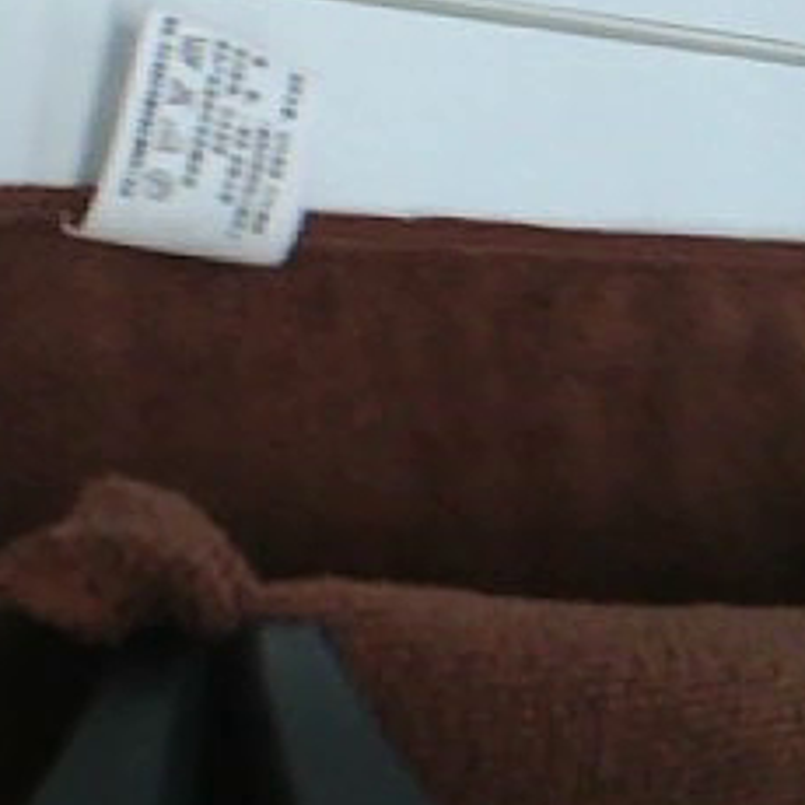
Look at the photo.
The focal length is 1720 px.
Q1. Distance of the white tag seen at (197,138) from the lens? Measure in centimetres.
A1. 21.5 cm or so.

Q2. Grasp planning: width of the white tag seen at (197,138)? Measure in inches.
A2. About 1.0 in.

